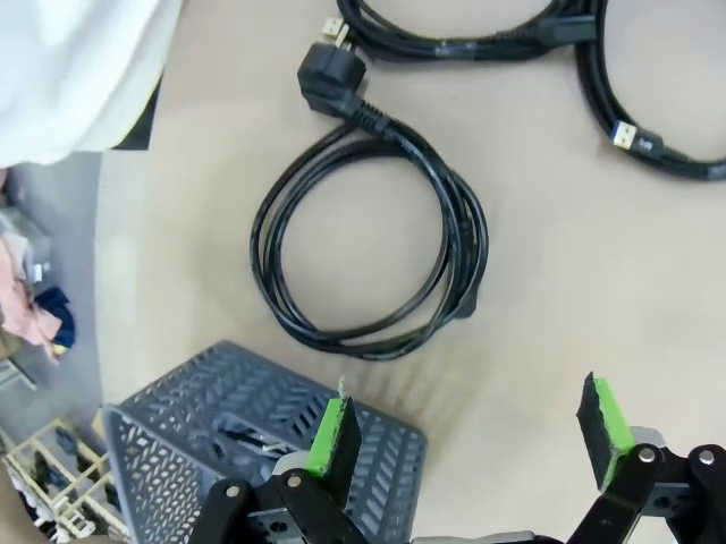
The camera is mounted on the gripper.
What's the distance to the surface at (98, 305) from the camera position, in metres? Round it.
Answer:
1.68 metres.
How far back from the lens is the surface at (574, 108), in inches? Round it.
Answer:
8 inches.
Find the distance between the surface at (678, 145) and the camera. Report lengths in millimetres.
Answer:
192 millimetres.
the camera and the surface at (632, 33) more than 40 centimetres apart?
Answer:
No.
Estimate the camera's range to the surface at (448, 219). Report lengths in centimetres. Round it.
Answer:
22 centimetres.
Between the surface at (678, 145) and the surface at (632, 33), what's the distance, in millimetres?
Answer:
75 millimetres.
